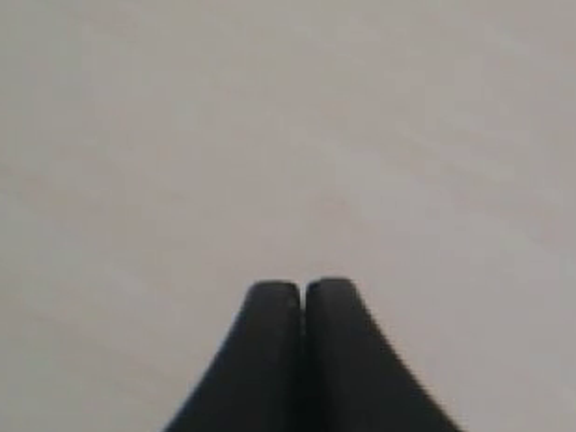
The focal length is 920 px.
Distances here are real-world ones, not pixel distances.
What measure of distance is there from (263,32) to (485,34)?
9.3 cm

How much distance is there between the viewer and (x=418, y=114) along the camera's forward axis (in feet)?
1.015

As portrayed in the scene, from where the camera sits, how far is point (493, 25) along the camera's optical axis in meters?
0.345

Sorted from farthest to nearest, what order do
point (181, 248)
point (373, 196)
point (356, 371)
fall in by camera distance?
point (373, 196) > point (181, 248) > point (356, 371)

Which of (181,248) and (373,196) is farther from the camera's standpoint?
(373,196)

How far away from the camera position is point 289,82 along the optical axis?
0.294 m

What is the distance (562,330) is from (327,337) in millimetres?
210

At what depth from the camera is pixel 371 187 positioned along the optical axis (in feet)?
0.949

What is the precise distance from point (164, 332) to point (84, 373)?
2.3 centimetres

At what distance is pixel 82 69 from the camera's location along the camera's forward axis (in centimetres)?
26.6

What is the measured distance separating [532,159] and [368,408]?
9.79 inches

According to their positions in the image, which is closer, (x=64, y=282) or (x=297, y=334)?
(x=297, y=334)

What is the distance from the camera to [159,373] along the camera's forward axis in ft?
0.784

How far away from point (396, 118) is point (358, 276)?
6.1cm

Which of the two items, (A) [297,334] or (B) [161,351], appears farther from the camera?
(B) [161,351]

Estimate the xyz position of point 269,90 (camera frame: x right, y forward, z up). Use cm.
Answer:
(-0.6, 28.9, 4.0)

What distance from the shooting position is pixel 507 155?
31.7 centimetres

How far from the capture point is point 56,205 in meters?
0.246

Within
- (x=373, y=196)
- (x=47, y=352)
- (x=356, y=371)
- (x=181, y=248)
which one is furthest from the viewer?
(x=373, y=196)

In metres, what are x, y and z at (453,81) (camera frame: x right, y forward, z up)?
(0.059, 0.323, 0.048)

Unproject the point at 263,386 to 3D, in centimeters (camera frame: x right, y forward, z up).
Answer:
(-0.2, 9.2, -1.6)

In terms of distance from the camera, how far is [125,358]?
237 millimetres

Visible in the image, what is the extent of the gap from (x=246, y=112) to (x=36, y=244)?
0.078 meters
